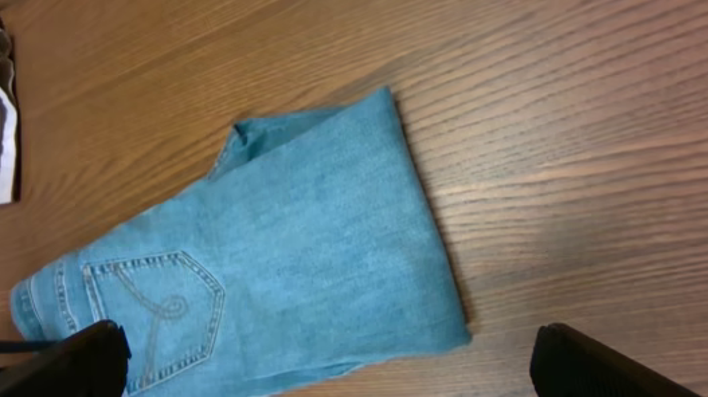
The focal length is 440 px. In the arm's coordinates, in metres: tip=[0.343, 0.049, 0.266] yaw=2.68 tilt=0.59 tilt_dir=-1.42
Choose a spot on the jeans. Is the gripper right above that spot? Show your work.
Jeans: pixel (272, 283)
Where the gripper would land: (453, 243)
Offset right in the picture ≈ -0.146 m
Offset up in the picture ≈ -0.037 m
Picture right, in the arm's axes = (cos(yaw), sin(yaw)) = (cos(2.68), sin(2.68)) = (-0.895, 0.445)
Picture up, in the arm's axes = (-sin(yaw), cos(yaw)) = (-0.445, -0.895)
Move = offset right × picture right + offset up × picture up = -0.146 × (-0.895, 0.445) + (-0.037) × (-0.445, -0.895) = (0.147, -0.032) m
New position = tip + move = (0.343, 0.049) + (0.147, -0.032) = (0.490, 0.017) m
Length of the move = √(0.147² + (-0.032)²) = 0.150 m
Lined up (within 0.02 m)? 0.150 ≥ 0.02, so no
